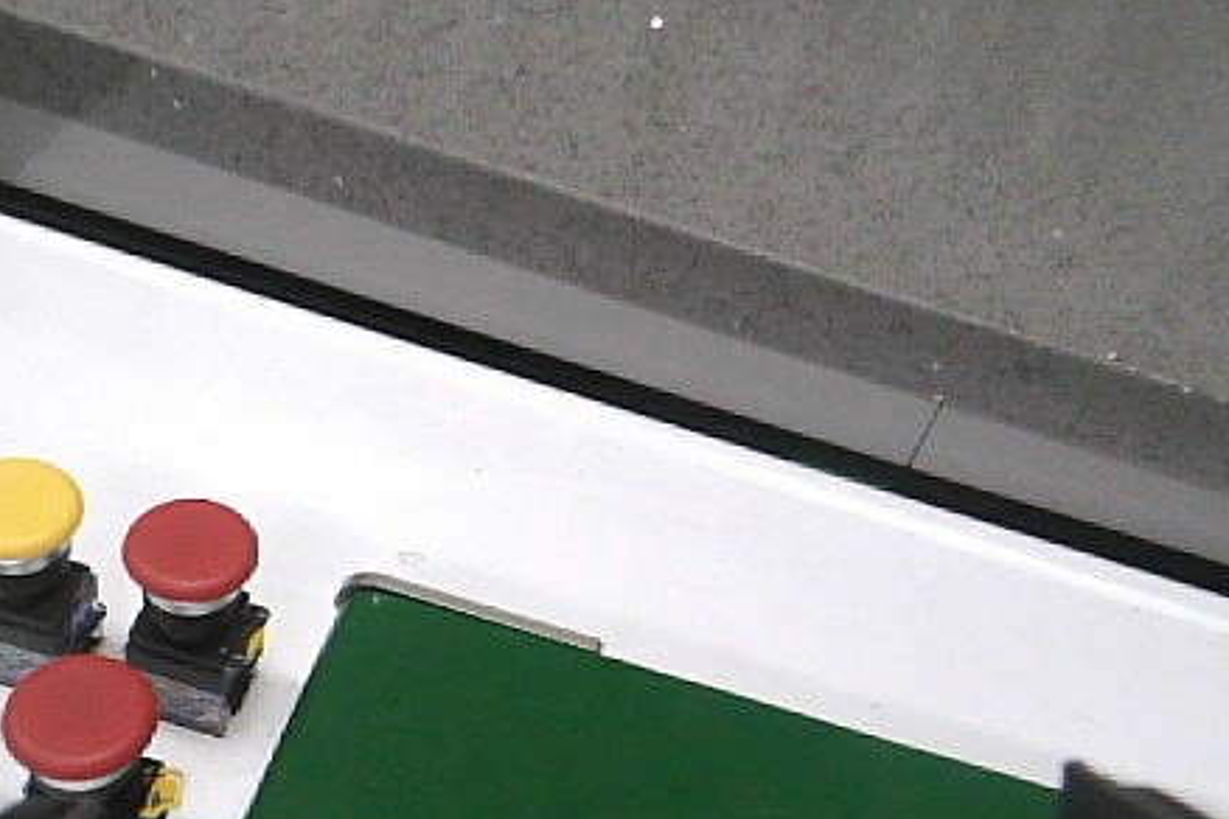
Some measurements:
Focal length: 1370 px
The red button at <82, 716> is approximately 3.7 centimeters in width.
